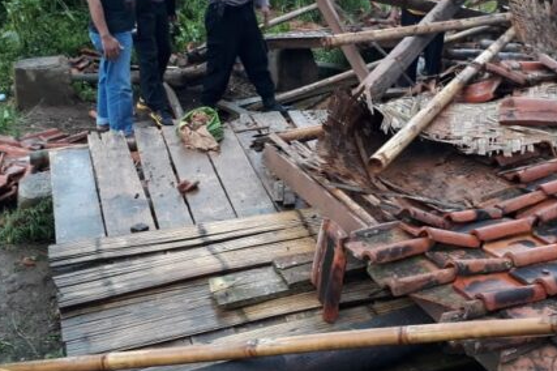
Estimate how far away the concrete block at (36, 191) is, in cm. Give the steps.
Edge pixels: (28, 173), (28, 206)
True size ≈ 22.6 cm
Size in pixels = 206 - 173 = 33 px
Focal length ≈ 720 px
Depth = focal length × true size / size in pixels = 720 × 22.6 / 33 = 493.1 cm
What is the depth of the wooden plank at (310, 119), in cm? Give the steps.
Edge pixels: (288, 114), (327, 113)
True size ≈ 31.3 cm
Size in pixels = √((327 - 288)² + (114 - 113)²) = 39 px
Depth = focal length × true size / size in pixels = 720 × 31.3 / 39 = 577.8 cm
